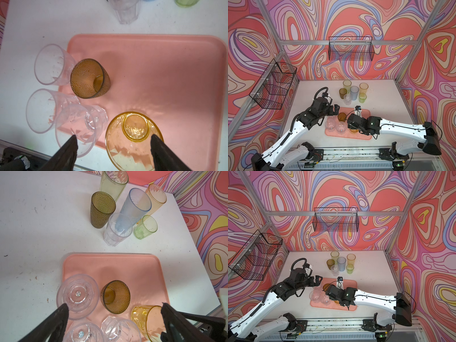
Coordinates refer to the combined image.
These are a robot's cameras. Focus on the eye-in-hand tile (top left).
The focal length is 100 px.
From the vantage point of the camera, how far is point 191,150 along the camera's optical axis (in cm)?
19.2

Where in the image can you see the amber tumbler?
[134,133]

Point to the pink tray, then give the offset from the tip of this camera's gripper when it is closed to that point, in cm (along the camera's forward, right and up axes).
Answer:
(173, 66), offset (12.3, 13.6, 9.0)

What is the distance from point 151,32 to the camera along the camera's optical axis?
0.795 feet

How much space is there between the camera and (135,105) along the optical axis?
22.9 centimetres

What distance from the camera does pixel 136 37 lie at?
24.4 centimetres

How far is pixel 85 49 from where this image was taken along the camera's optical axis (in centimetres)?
28.3

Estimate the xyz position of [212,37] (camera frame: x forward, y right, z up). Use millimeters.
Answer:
(198, 200, 91)

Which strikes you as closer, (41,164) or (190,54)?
(190,54)

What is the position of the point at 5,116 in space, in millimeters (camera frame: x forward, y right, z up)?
(346, -404, -109)

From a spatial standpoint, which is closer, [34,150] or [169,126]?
[169,126]

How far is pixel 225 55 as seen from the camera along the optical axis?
0.628 feet

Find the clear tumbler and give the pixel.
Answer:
(75, 127)

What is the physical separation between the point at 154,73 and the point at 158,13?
14.5 cm

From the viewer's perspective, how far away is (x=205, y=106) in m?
0.194

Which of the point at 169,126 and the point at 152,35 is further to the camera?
the point at 152,35

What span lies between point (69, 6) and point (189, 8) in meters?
0.354

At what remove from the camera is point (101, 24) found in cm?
28.3

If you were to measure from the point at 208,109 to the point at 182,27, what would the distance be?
6.89 inches

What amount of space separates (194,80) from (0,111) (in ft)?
2.075
